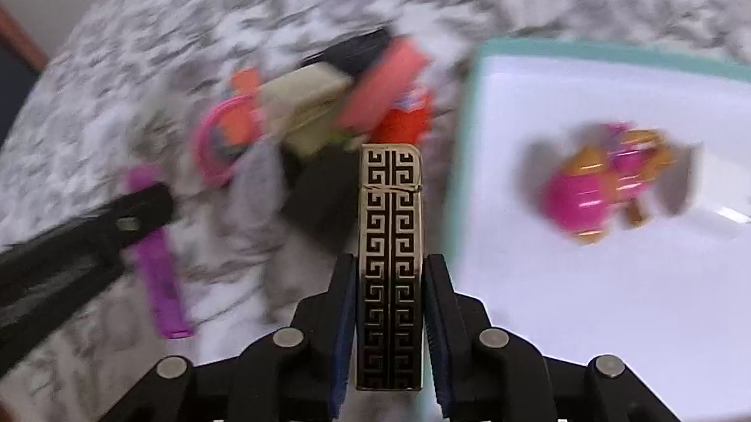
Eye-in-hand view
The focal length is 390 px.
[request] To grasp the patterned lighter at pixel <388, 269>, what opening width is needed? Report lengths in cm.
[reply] 1.9 centimeters
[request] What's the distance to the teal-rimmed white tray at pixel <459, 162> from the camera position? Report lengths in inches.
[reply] 7.7 inches
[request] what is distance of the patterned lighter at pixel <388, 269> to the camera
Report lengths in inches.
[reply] 4.6 inches
